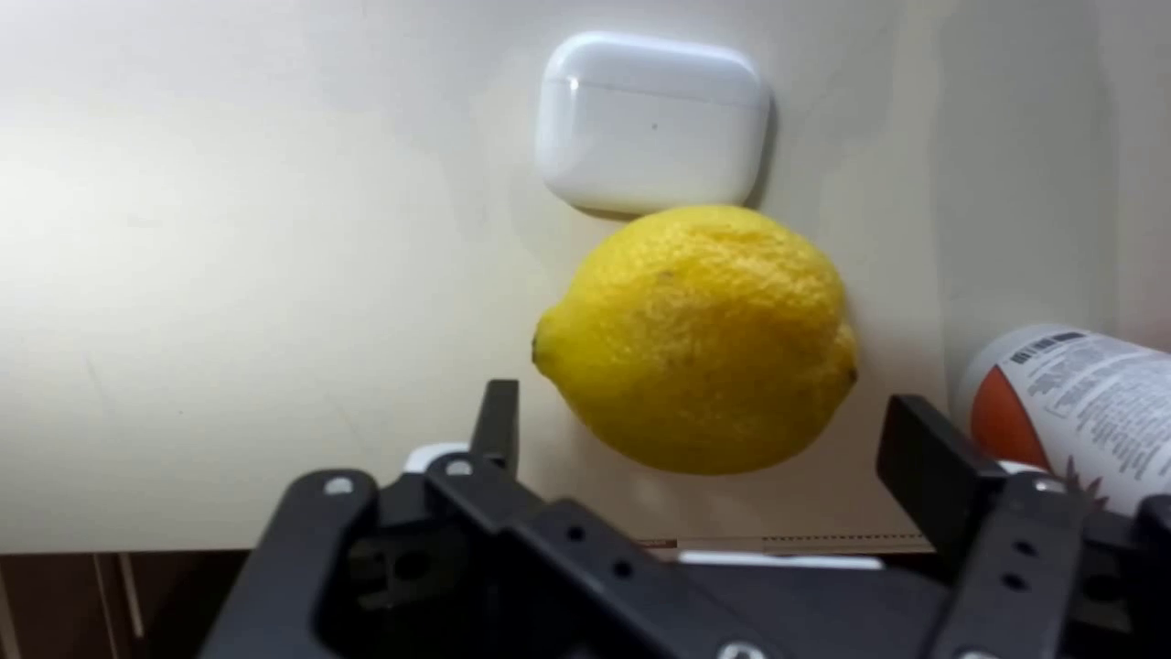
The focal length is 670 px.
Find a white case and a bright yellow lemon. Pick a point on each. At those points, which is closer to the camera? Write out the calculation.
White case: at (650, 133), depth ~ 17.4 cm
Bright yellow lemon: at (700, 342), depth ~ 14.4 cm
Comparison: 14.4 < 17.4
Closer: bright yellow lemon
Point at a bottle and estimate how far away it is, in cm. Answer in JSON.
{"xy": [1098, 411], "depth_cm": 15.1}
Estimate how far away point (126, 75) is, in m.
0.19
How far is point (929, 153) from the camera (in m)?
0.19
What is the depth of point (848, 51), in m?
0.18
